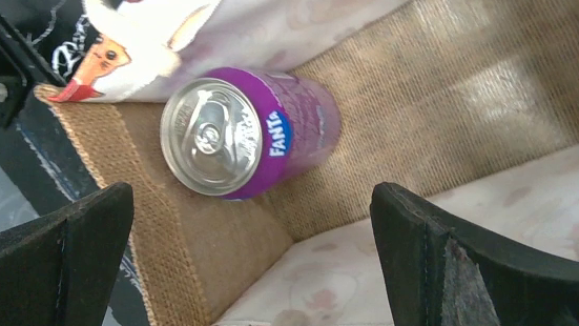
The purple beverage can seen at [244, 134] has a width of 0.059 meters.
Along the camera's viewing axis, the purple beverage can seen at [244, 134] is 0.182 meters out.
